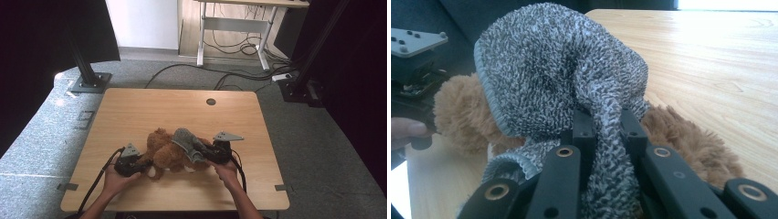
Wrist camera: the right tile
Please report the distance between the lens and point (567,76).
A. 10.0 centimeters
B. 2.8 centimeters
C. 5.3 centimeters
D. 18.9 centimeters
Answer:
A
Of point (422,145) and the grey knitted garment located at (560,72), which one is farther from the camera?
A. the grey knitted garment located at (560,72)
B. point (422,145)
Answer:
B
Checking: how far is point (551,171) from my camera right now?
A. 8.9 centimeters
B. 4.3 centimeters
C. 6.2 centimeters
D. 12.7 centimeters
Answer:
C
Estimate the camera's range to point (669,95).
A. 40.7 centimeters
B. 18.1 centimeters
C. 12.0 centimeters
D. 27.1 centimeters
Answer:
D
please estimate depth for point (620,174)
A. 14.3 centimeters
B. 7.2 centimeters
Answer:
B
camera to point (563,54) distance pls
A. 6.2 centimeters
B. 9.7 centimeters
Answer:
B
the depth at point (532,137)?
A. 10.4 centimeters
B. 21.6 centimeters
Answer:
A
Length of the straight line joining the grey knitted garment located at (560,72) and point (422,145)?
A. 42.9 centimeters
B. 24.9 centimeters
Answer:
B
